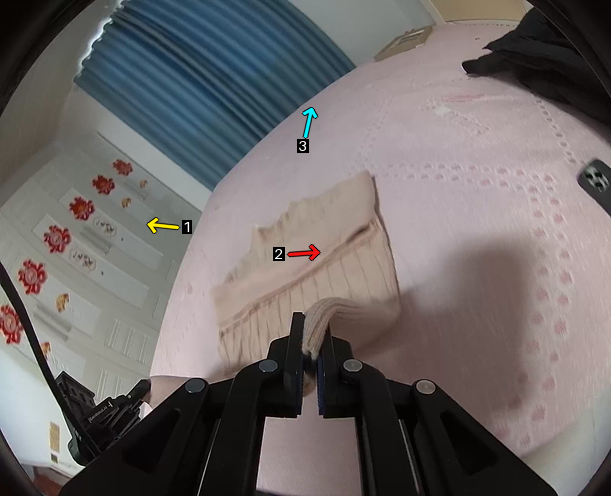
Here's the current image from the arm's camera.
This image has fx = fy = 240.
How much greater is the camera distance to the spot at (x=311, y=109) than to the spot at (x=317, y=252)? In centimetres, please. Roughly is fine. approx. 67 cm
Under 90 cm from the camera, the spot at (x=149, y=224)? no
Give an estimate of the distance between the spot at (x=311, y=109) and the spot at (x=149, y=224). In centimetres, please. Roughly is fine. approx. 179 cm
